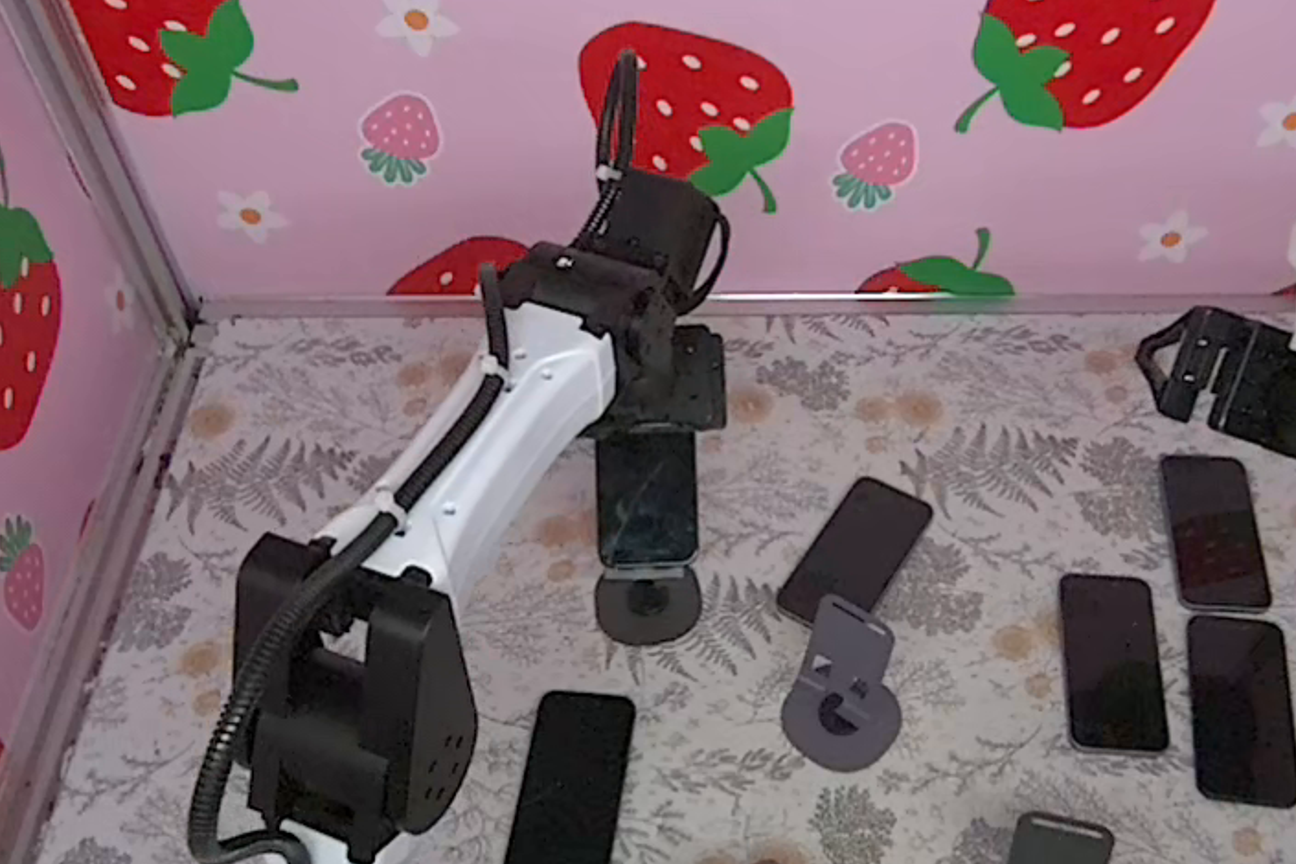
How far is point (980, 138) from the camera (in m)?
1.141
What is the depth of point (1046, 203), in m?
1.182
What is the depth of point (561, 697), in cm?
98.0
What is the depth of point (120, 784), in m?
0.938
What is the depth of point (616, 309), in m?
0.684
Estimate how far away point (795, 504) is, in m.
1.099
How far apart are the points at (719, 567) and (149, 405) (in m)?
0.567
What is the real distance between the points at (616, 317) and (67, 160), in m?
0.665
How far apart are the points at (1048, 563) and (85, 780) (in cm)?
72.7
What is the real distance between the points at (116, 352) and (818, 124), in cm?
66.2
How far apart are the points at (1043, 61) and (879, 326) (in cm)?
27.8
